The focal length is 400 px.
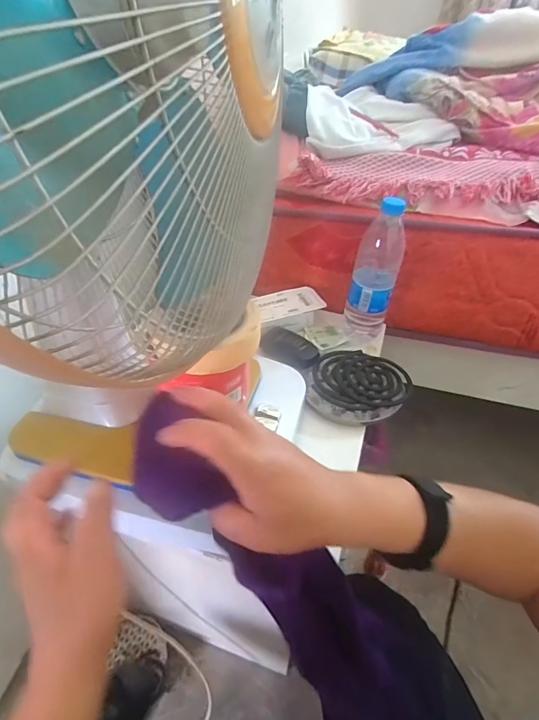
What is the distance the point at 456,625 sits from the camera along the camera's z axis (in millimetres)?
754

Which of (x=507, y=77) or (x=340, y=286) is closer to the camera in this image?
(x=340, y=286)

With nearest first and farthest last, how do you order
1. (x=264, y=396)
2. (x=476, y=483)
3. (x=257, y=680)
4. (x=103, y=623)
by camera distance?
(x=103, y=623)
(x=264, y=396)
(x=257, y=680)
(x=476, y=483)

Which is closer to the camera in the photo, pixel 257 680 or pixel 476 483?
pixel 257 680

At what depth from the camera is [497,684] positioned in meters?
0.685

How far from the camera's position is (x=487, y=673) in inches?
27.53

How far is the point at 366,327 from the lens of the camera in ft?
2.176

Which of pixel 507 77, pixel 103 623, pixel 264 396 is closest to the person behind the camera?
pixel 103 623

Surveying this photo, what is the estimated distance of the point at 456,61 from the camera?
0.814 m

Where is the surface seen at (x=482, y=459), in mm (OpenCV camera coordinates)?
(586, 273, 1106)

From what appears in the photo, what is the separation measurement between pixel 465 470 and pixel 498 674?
552 millimetres

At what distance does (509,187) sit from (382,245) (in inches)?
9.60

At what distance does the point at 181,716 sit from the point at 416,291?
80.0cm

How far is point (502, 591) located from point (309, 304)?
472 mm

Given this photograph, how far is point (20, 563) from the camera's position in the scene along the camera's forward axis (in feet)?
0.842

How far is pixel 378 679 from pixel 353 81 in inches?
42.39

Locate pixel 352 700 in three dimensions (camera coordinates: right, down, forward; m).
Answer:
(0.079, 0.323, 0.383)

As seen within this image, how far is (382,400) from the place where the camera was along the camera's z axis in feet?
1.768

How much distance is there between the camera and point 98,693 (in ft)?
0.821

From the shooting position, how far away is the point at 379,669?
1.362 feet

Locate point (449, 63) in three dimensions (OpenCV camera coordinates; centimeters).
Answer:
(36.8, -60.5, 82.3)

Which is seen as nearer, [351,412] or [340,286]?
[351,412]

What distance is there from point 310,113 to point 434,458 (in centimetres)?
100.0
